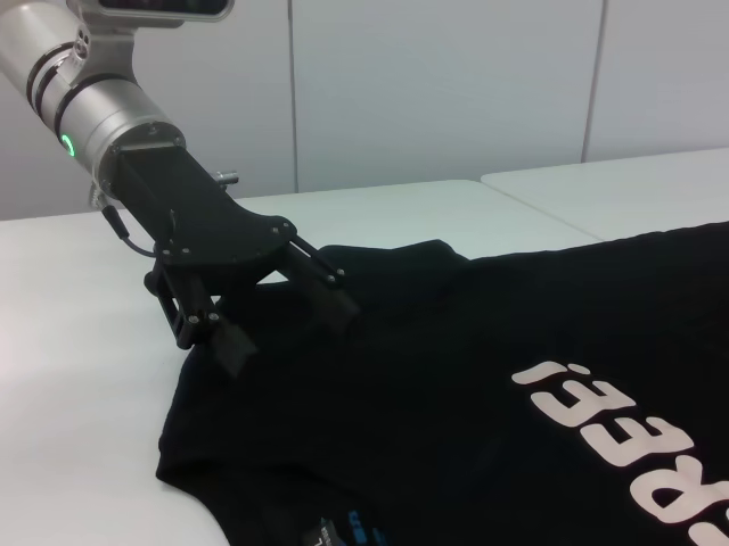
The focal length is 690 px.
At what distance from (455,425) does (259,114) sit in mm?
538

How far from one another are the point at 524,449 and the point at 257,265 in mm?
167

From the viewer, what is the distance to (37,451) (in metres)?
0.352

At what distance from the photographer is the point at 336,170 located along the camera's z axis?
2.804 ft

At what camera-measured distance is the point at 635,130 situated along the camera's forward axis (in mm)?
948

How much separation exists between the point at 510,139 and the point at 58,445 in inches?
27.34

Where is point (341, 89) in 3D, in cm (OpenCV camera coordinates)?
(-3.6, -21.9, 81.5)

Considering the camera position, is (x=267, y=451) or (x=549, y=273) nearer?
(x=267, y=451)

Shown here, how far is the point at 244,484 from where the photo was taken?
12.82 inches

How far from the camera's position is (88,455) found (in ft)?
1.146

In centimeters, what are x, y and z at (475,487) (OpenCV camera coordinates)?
(4.9, 10.1, 32.7)

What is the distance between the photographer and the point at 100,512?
1.024 feet

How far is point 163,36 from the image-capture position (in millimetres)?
744

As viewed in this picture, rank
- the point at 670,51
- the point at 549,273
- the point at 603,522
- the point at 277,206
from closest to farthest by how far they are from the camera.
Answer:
the point at 603,522, the point at 549,273, the point at 277,206, the point at 670,51

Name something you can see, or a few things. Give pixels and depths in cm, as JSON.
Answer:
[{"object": "pale panelled wall", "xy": [456, 81], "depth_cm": 84.7}]

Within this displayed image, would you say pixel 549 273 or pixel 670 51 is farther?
pixel 670 51

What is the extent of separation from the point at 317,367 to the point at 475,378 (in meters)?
0.096

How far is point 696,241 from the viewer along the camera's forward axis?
638mm
